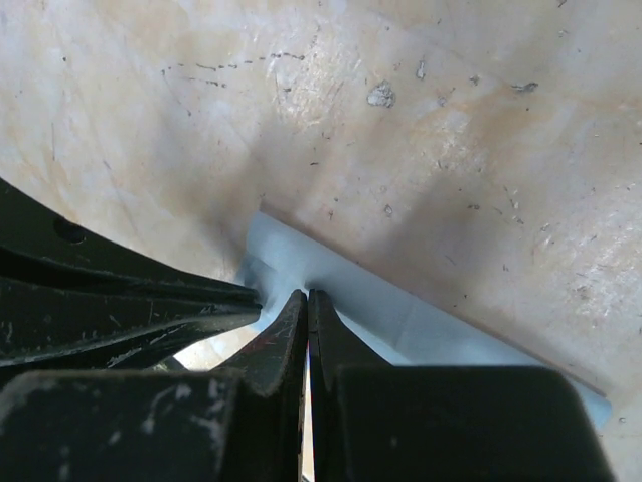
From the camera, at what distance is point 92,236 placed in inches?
4.59

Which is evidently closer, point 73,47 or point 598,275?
point 598,275

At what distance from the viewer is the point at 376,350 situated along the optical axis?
151 mm

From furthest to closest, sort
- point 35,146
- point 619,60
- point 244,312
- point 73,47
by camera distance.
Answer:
point 35,146, point 73,47, point 244,312, point 619,60

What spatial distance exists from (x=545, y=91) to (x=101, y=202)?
0.203 m

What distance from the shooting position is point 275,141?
6.03 inches

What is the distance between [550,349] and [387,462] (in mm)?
123

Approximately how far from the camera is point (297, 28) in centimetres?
13.9

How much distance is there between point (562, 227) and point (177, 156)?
0.152 m

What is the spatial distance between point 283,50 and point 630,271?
134 millimetres

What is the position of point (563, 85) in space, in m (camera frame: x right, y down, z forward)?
(0.069, -0.044, 0.111)

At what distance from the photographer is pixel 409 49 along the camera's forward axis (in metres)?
0.126

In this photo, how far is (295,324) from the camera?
0.345 feet

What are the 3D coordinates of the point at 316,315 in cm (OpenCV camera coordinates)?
(-0.1, 2.1, 11.4)

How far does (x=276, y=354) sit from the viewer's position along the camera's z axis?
85 millimetres

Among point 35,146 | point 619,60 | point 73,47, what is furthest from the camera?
point 35,146

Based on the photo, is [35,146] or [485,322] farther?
[35,146]

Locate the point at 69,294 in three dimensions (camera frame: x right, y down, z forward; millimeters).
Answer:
(-66, 14, 102)

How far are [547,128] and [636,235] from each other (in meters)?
0.040

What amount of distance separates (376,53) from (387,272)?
0.248 feet

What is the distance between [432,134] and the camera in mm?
129

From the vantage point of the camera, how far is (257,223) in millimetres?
165
